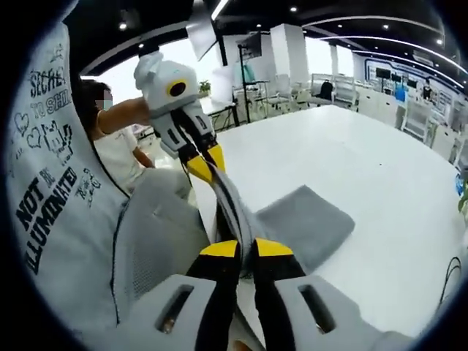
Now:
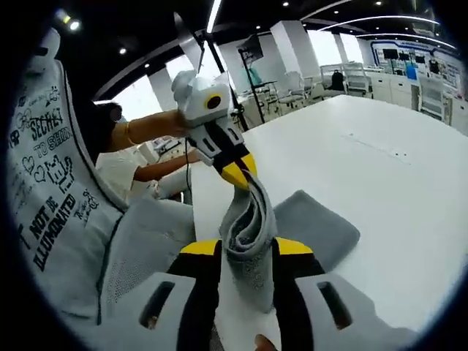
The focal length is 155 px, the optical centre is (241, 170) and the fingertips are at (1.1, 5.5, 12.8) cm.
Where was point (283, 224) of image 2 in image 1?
[288, 215]
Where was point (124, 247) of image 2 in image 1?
[135, 235]
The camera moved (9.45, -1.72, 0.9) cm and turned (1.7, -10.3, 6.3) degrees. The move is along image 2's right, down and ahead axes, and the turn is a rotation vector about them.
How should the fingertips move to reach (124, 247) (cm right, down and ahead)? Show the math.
In image 1: (135, 235)
Lens distortion: too large to triangulate
Estimated depth ≈ 18.9 cm
Right of the camera ≈ -20.8 cm
Down from the camera ≈ 13.6 cm
From the fingertips = (right, down, depth) - fingertips = (-20.8, 13.6, 18.9) - (1.1, 5.5, 12.8) = (-21.9, 8.1, 6.1) cm
Would closing now pinch that exact spot? no
